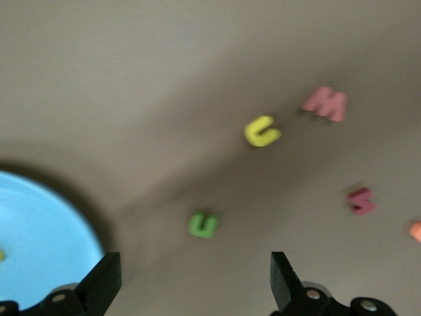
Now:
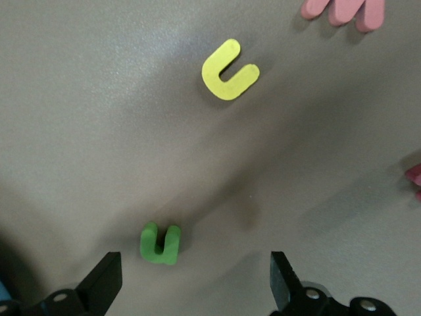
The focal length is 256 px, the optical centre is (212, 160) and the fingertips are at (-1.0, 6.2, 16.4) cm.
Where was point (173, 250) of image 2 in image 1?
[210, 229]
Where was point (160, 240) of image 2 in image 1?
[202, 221]
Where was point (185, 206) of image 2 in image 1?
[222, 202]
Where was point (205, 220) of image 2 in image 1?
[233, 213]
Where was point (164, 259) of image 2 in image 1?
[203, 234]
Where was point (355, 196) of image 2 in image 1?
[319, 208]
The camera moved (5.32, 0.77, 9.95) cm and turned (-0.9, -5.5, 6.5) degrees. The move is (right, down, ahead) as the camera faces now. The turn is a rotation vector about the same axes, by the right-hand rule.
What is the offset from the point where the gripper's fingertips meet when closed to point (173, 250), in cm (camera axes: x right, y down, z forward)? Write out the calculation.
Match in image 1: (210, 229)
Lens distortion: small
Corrected for the turn = (210, 229) rotated by (0.9, 5.5, -6.5) degrees = (242, 223)
Disparity in x = 242 - 173 = 69 px
Pixels from centre = 242 - 212 = 30 px
Depth = (focal length · move right - pixels from centre · move ahead) / disparity = (256 · 5.32 - 30 · 9.95) / 69 = (1361.92 - 298.5) / 69 = 1063.42 / 69 = 15.4 cm
Right of the camera = (x - centre x) · depth / focal length = (173 - 212) · 15.4 / 256 = -2.3 cm
Down from the camera = (y - centre y) · depth / focal length = (250 - 160) · 15.4 / 256 = 5.4 cm
Offset = (right, down, depth) - fingertips = (-2.3, 5.4, 15.4) - (-1.0, 6.2, 16.4) = (-1.3, -0.8, -1.0) cm
Is that point where the fingertips would close? yes
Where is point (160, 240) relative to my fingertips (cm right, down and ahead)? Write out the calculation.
Match in image 1: (202, 221)
Lens distortion: small
Corrected for the turn = (202, 221) rotated by (0.9, 5.5, -6.5) degrees = (233, 216)
Disparity in x = 233 - 160 = 73 px
Pixels from centre = 233 - 212 = 21 px
Depth = (focal length · move right - pixels from centre · move ahead) / disparity = (256 · 5.32 - 21 · 9.95) / 73 = (1361.92 - 208.95) / 73 = 1152.97 / 73 = 15.8 cm
Right of the camera = (x - centre x) · depth / focal length = (160 - 212) · 15.8 / 256 = -3.2 cm
Down from the camera = (y - centre y) · depth / focal length = (240 - 160) · 15.8 / 256 = 4.9 cm
Offset = (right, down, depth) - fingertips = (-3.2, 4.9, 15.8) - (-1.0, 6.2, 16.4) = (-2.2, -1.3, -0.6) cm
Is that point where the fingertips would close? maybe
